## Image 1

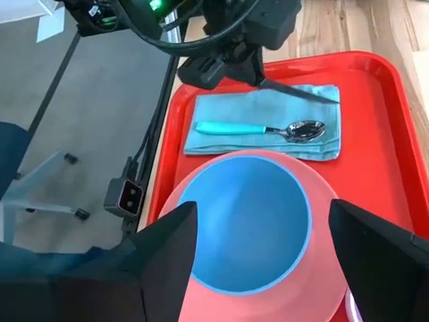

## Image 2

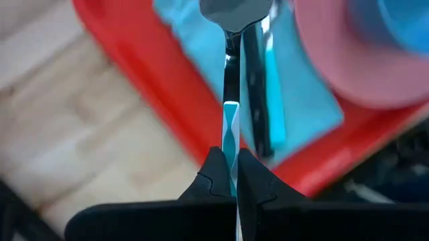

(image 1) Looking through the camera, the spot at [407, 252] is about 2.4 inches away.
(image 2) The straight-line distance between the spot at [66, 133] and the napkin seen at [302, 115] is 10.6 inches.
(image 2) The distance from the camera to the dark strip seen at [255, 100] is 9.6 inches.
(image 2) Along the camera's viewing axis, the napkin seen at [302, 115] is 10.1 inches out.
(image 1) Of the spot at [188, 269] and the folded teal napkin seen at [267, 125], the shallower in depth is the spot at [188, 269].
